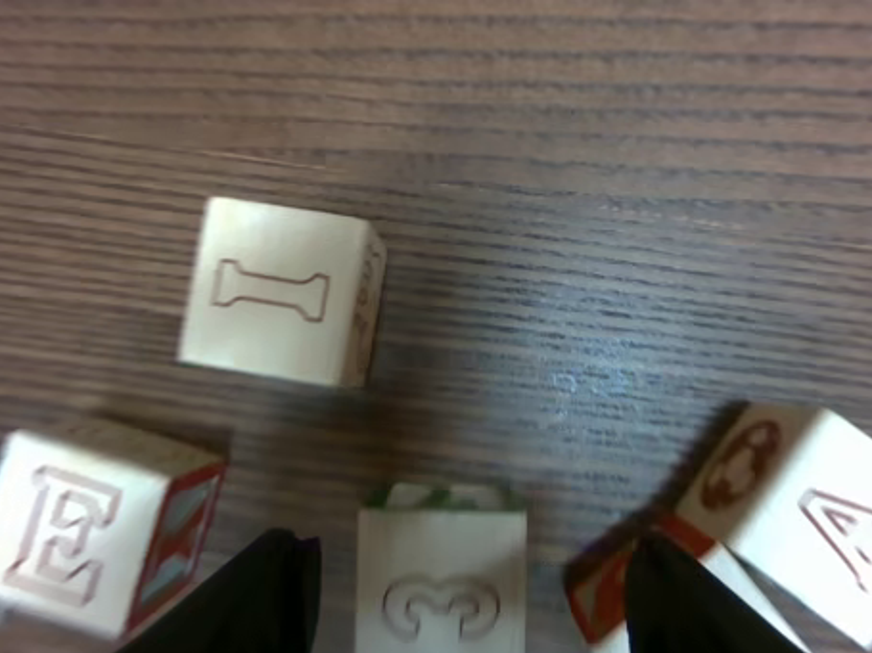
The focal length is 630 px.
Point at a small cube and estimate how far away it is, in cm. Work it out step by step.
Location: (288, 270)
Endpoints: (271, 376), (298, 210)
Size in pixels = √((298 − 271)² + (376 − 210)²) = 168 px
True size ≈ 3.0 cm
Depth = focal length × true size ÷ size in pixels = 630 × 3.0 ÷ 168 = 11.2 cm
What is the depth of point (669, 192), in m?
0.143
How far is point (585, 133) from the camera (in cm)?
14.5
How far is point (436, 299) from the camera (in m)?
0.142
